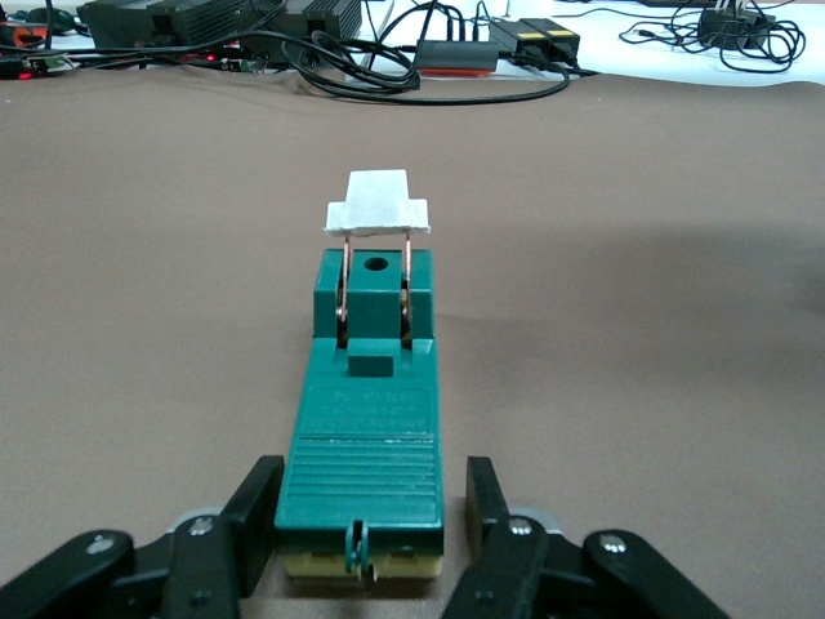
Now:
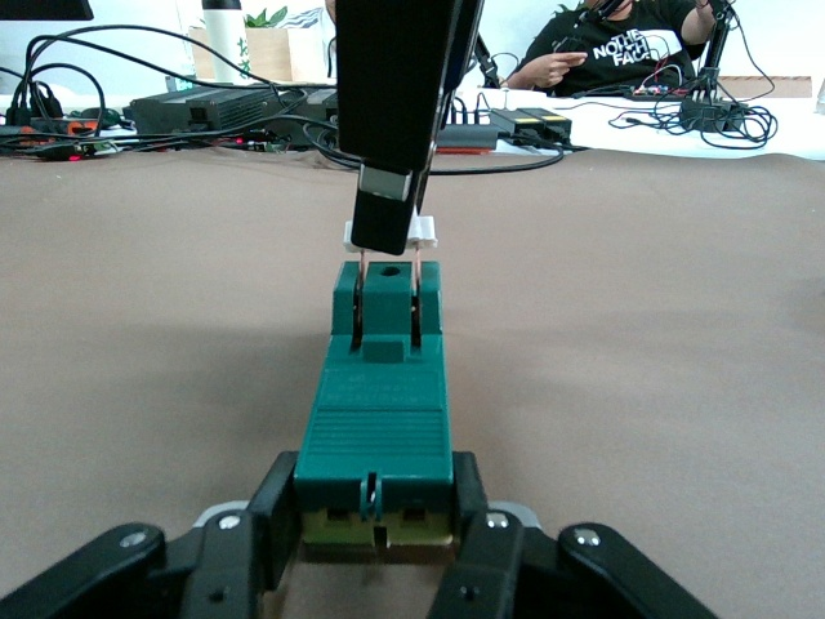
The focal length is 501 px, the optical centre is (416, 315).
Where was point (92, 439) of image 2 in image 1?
[57, 445]
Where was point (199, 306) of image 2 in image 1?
[170, 275]
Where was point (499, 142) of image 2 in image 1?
[499, 62]
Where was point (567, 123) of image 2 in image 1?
[575, 38]
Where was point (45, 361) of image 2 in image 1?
[2, 346]
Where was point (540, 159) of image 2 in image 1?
[544, 86]
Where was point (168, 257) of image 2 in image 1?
[135, 210]
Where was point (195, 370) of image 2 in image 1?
[167, 358]
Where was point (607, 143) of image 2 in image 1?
[618, 66]
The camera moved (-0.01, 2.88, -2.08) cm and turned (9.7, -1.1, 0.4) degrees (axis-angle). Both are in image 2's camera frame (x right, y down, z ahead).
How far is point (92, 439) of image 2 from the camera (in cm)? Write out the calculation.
Match in image 1: (57, 445)
Lens distortion: small
With the camera's turn undone = (57, 445) rotated by (-9.7, 1.1, -0.4) degrees = (51, 541)
Parallax in y = 541 − 439 = 102 px
Pixels from centre = 541 − 315 = 226 px
Depth = (focal length × move down − pixels from centre × move ahead) ÷ parallax = (501 × 2.88 − 226 × (-2.08)) ÷ 102 = (1442.88 − (-470.08)) ÷ 102 = 1912.96 ÷ 102 = 18.8 cm
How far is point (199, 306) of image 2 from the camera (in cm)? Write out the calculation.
Match in image 1: (170, 275)
Lens distortion: small
With the camera's turn undone = (170, 275) rotated by (-9.7, 1.1, -0.4) degrees = (182, 362)
Parallax in y = 362 − 306 = 56 px
Pixels from centre = 362 − 315 = 47 px
Depth = (focal length × move down − pixels from centre × move ahead) ÷ parallax = (501 × 2.88 − 47 × (-2.08)) ÷ 56 = (1442.88 − (-97.76)) ÷ 56 = 1540.64 ÷ 56 = 27.5 cm
